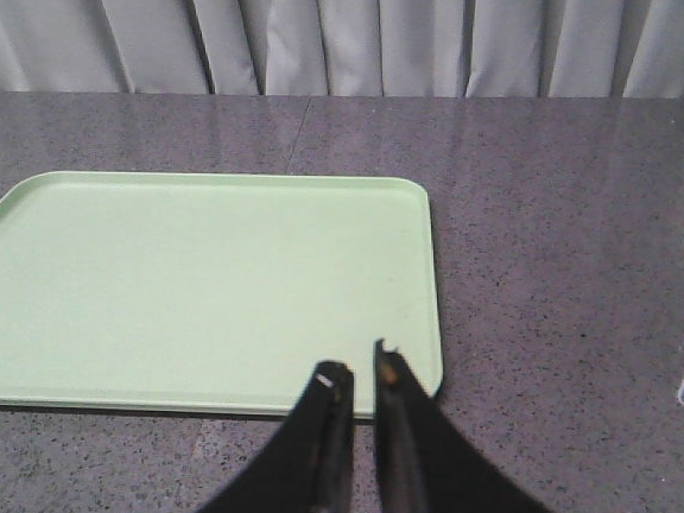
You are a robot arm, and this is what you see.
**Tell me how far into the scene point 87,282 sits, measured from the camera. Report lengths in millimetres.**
444 mm

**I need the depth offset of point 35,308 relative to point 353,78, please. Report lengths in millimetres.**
-305 mm

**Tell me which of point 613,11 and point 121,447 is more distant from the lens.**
Point 613,11

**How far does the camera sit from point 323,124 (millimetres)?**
671 mm

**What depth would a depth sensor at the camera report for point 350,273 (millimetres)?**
445 mm

